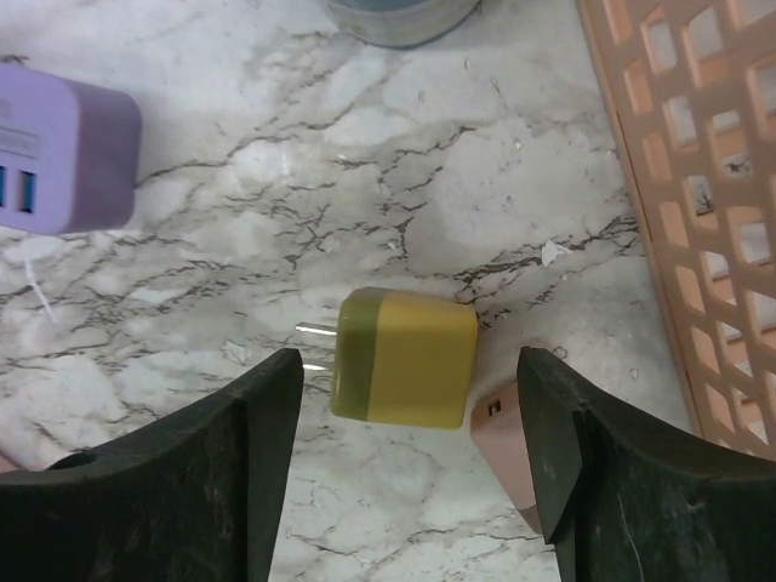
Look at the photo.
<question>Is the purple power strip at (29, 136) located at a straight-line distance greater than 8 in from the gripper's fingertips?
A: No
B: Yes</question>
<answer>A</answer>
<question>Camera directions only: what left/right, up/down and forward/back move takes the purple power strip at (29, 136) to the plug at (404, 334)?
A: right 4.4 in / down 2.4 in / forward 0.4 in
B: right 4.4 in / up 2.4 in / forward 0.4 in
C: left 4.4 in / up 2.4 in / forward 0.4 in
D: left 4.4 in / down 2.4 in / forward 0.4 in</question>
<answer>A</answer>
